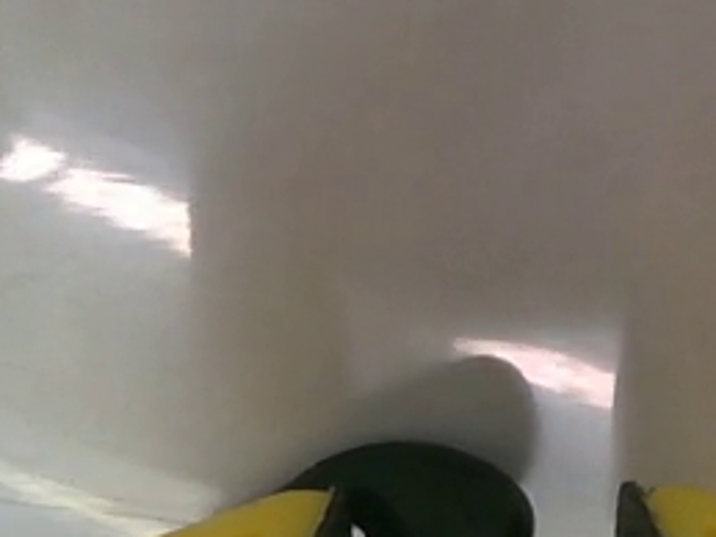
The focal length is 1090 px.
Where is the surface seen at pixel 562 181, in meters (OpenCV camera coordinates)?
(0.016, -0.007, 0.083)

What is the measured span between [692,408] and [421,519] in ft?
0.081

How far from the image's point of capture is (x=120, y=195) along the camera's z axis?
0.295 ft

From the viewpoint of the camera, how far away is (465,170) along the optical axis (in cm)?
8.4

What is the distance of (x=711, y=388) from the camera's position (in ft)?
0.295

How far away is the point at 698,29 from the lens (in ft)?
0.245

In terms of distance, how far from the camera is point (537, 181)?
0.083 m

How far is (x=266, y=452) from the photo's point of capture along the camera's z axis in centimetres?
10.1

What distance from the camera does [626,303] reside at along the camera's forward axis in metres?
0.087

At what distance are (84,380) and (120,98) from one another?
28 mm

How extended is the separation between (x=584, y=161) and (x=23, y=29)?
0.044m

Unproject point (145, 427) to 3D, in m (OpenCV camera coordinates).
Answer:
(-0.019, 0.014, 0.102)

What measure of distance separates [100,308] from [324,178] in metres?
0.024

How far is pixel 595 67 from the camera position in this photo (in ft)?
0.255

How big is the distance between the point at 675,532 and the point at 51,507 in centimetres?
5.9

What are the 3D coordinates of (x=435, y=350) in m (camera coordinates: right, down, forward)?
(0.007, 0.007, 0.092)

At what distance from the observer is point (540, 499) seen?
99mm
